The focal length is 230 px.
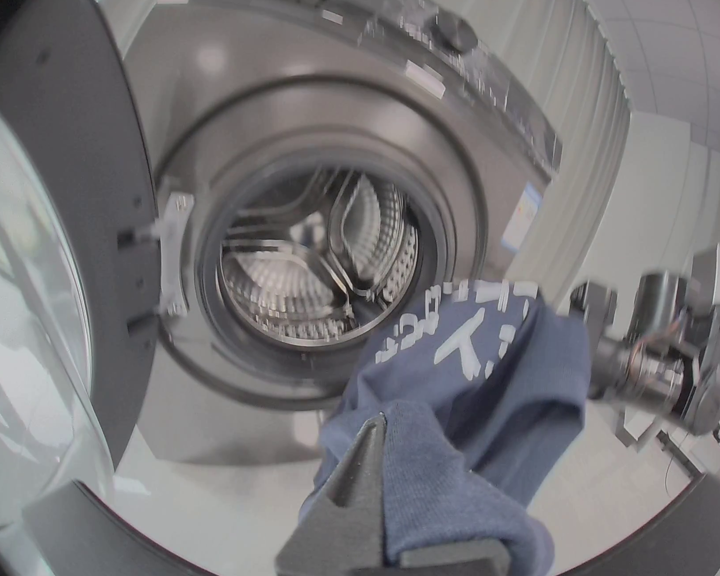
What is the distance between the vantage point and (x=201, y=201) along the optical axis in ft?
0.62

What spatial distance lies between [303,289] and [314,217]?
184mm

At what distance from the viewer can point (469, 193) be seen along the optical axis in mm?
275

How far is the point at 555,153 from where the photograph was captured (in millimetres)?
279

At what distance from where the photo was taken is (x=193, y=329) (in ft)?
0.79

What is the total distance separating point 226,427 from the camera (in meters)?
0.31

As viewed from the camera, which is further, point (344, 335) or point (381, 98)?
point (344, 335)

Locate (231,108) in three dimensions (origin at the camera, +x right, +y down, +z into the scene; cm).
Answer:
(-11.6, -15.8, 16.0)

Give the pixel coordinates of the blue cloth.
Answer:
(457, 402)

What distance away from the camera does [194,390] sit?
0.27 m

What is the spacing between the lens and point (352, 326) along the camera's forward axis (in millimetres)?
514

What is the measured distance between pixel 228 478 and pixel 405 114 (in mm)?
677

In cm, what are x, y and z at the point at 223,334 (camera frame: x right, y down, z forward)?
(-16.5, 5.3, 25.3)

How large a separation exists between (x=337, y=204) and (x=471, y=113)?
0.34m

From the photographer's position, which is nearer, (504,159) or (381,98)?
(381,98)

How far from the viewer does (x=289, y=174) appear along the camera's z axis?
0.20m

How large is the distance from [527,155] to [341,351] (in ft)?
1.45

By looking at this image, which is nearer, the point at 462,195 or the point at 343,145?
the point at 343,145
